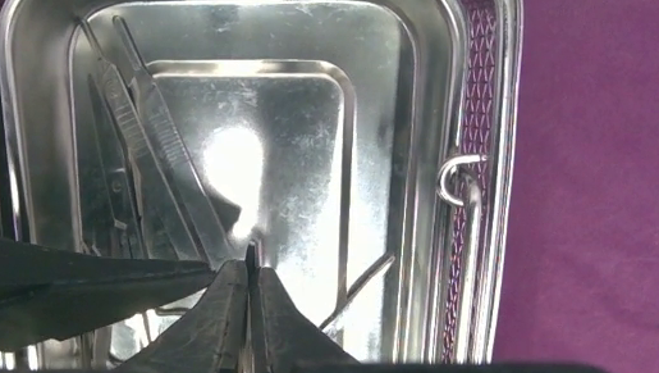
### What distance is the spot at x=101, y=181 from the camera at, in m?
The camera is 0.235 metres from the spot at x=101, y=181.

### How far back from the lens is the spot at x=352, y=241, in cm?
24.7 centimetres from the camera.

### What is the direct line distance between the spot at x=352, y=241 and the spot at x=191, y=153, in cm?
The distance is about 8.1 centimetres.

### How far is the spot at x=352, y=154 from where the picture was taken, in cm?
24.0 centimetres or so.

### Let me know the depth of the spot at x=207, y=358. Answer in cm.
About 8.1 centimetres.

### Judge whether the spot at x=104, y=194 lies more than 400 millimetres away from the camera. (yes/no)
No.

